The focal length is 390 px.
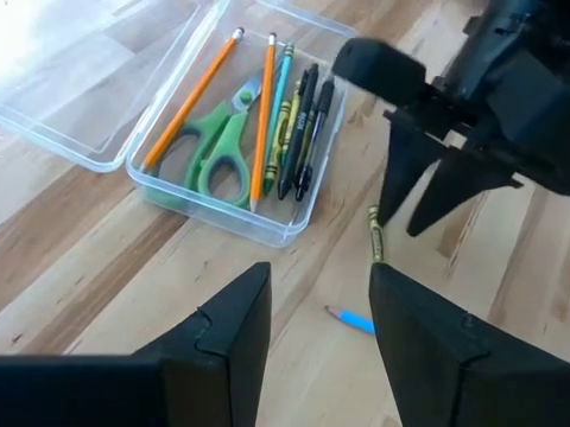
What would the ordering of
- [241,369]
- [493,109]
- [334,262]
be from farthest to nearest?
1. [334,262]
2. [493,109]
3. [241,369]

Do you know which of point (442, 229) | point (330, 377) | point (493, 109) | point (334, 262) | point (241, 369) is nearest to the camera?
point (241, 369)

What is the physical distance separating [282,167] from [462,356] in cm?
24.8

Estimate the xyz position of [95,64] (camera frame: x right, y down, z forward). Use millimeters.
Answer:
(-155, -122, 316)

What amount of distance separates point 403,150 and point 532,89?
0.083 meters

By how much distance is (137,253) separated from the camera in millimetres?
258

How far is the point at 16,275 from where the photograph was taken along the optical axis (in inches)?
9.36

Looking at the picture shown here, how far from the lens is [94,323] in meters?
0.235

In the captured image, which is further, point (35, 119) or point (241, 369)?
point (35, 119)

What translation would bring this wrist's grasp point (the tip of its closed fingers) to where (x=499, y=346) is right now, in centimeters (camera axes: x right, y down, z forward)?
(2.2, 0.1, -4.9)

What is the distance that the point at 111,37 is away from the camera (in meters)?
0.332

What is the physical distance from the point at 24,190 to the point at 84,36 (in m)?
0.150

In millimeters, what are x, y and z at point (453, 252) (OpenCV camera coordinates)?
(136, 31, 307)

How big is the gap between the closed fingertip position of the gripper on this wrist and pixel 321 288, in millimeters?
167

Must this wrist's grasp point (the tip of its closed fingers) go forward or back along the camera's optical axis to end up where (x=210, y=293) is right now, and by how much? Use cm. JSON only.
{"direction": "forward", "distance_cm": 14.7}

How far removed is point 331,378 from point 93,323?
0.154 meters

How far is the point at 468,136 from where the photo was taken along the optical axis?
0.799 ft

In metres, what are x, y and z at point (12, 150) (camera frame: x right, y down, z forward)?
(-0.192, -0.045, 0.272)

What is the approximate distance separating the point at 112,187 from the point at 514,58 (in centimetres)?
26.7

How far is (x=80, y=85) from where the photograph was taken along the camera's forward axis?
30.5 centimetres

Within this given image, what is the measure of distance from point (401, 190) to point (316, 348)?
0.122 meters

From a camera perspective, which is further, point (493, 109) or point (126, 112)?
point (126, 112)

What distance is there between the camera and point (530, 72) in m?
0.198

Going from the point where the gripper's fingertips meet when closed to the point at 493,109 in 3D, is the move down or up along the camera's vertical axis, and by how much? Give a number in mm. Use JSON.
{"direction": "up", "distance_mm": 77}

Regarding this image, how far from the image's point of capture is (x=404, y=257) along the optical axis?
11.64 inches

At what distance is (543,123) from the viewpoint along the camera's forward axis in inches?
7.25

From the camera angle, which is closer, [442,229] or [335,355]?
[335,355]
